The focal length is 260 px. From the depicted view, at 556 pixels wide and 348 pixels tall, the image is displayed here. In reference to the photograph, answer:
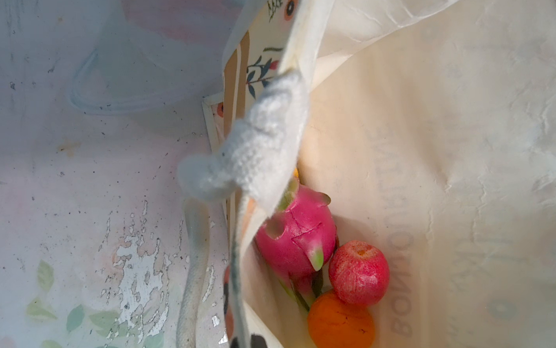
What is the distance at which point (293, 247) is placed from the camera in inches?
9.37

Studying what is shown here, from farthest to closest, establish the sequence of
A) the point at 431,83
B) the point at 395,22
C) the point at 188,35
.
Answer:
the point at 188,35
the point at 431,83
the point at 395,22

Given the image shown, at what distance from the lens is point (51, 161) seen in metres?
0.27

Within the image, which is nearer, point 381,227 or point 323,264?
point 323,264

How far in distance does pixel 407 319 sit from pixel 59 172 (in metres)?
0.38

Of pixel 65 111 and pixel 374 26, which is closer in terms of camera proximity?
pixel 374 26

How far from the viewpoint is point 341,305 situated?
0.834 feet

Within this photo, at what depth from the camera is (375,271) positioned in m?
0.26

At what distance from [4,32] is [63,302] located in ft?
0.94

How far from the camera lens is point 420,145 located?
25.6 centimetres

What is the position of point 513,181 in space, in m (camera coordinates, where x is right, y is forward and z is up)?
(0.179, 0.226, -0.006)

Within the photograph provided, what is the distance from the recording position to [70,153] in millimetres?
274

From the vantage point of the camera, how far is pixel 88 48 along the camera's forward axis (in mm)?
297

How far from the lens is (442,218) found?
0.26 meters

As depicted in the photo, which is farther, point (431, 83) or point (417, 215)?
point (417, 215)

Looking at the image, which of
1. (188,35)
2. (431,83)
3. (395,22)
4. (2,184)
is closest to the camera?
(395,22)

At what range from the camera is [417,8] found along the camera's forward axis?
0.17 meters

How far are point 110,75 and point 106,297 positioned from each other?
0.24m

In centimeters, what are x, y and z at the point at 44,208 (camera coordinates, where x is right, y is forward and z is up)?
(-25.4, 25.7, -3.4)

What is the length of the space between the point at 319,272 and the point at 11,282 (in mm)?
321

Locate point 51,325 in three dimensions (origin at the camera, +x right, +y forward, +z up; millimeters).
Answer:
(-239, 244, -149)

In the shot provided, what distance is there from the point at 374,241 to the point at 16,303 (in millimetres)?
374

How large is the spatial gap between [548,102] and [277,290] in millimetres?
247
